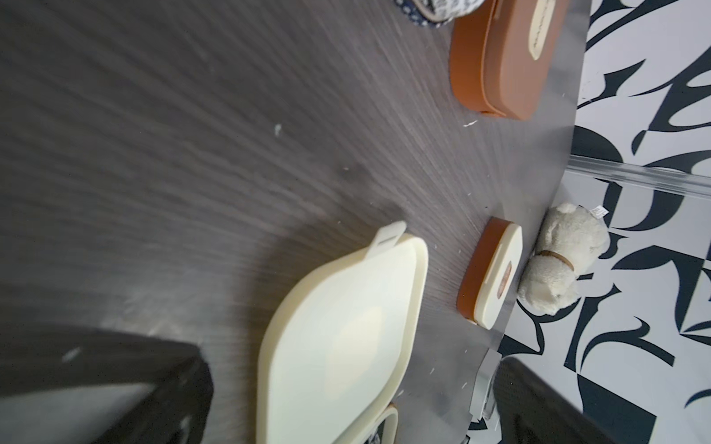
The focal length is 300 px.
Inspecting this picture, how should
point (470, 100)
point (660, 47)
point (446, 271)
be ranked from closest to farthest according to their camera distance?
point (470, 100) → point (446, 271) → point (660, 47)

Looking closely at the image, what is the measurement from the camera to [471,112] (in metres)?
0.200

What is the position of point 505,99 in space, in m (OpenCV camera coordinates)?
(0.082, -0.064, 0.164)

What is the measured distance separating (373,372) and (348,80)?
147 mm

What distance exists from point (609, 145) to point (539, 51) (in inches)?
29.08

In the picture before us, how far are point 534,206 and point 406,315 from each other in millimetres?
463

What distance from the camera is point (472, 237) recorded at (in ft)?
0.960

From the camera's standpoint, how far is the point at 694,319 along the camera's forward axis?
0.655 m

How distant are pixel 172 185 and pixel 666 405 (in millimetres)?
950

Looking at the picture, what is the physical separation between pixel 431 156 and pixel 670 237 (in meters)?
0.864

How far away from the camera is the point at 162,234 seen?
0.073 m

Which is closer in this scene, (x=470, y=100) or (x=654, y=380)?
(x=470, y=100)

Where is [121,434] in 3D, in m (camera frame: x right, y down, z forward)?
(-0.050, 0.042, 0.063)

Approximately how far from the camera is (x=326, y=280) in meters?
0.119

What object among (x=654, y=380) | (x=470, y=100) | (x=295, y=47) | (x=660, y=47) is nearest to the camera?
(x=295, y=47)

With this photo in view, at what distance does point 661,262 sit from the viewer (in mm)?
704

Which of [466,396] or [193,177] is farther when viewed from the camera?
[466,396]

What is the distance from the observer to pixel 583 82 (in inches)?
23.37

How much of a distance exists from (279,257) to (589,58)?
0.691 m

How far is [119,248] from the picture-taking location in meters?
0.067

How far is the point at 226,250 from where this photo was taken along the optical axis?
0.291 feet

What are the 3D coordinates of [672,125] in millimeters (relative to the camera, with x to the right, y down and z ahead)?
(638, -183, 615)

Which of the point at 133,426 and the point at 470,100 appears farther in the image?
the point at 470,100
